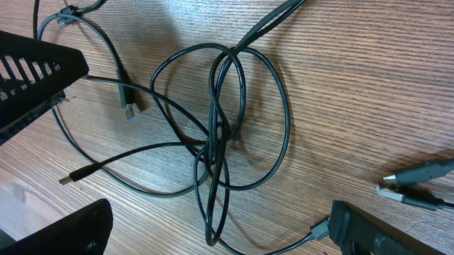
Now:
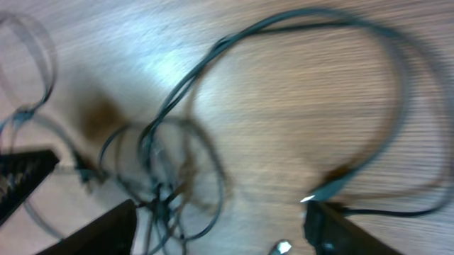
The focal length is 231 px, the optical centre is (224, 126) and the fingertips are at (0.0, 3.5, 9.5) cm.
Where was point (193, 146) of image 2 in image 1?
[267, 88]
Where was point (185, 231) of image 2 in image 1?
[229, 179]
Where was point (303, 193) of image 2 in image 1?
[383, 170]
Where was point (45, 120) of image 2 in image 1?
[92, 28]
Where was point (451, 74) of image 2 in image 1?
out of view
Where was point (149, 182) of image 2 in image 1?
[199, 118]
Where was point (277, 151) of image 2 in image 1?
[371, 116]
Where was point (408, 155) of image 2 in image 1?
out of view
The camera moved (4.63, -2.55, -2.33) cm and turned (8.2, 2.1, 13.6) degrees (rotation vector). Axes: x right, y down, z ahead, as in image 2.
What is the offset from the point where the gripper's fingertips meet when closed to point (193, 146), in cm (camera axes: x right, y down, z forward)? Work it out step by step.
Same point in image 1: (267, 88)
Lens distortion: small
Without the rotation = (267, 88) rotated by (-8.2, -2.1, -13.6) degrees = (252, 113)
Shift in x = 252 - 193 = 59 px
Pixels from centre = 252 - 224 = 28 px
Depth = (focal length * move right - pixels from centre * move ahead) / shift = (231 * 4.63 - 28 * (-2.33)) / 59 = (1069.53 - (-65.24)) / 59 = 1134.77 / 59 = 19.2 cm
Right of the camera = (x - centre x) * depth / focal length = (193 - 224) * 19.2 / 231 = -2.6 cm
Down from the camera = (y - centre y) * depth / focal length = (146 - 126) * 19.2 / 231 = 1.7 cm
Offset = (right, down, depth) - fingertips = (-2.6, 1.7, 19.2) - (0.0, 3.5, 9.5) = (-2.6, -1.8, 9.7) cm
Between the fingers? no
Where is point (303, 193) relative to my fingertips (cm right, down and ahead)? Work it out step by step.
Same point in image 1: (383, 170)
Lens distortion: small
Without the rotation = (383, 170) rotated by (-8.2, -2.1, -13.6) degrees = (384, 165)
Shift in x = 384 - 303 = 81 px
Pixels from centre = 384 - 224 = 160 px
Depth = (focal length * move right - pixels from centre * move ahead) / shift = (231 * 4.63 - 160 * (-2.33)) / 81 = (1069.53 - (-372.8)) / 81 = 1442.33 / 81 = 17.8 cm
Right of the camera = (x - centre x) * depth / focal length = (303 - 224) * 17.8 / 231 = 6.1 cm
Down from the camera = (y - centre y) * depth / focal length = (193 - 126) * 17.8 / 231 = 5.2 cm
Offset = (right, down, depth) - fingertips = (6.1, 5.2, 17.8) - (0.0, 3.5, 9.5) = (6.1, 1.7, 8.3) cm
Between the fingers? no
